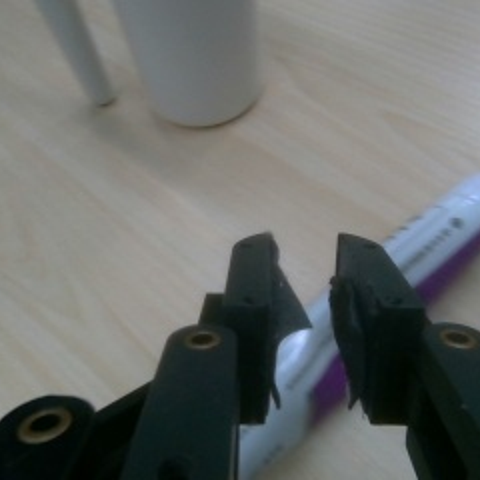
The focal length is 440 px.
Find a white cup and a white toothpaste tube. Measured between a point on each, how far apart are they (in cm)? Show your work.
White cup: at (191, 37), depth ≈ 19.9 cm
White toothpaste tube: at (445, 237), depth ≈ 17.0 cm
Offset across the image ≈ 13.9 cm
Depth offset = 19.9 - 17.0 = 2.9 cm
Distance = sqrt(offset across the image^2 + depth offset^2) = sqrt(13.9^2 + 2.9^2) = 14.2 cm
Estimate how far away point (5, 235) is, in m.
0.224
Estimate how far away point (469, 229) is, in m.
0.173
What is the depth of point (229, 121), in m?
0.255
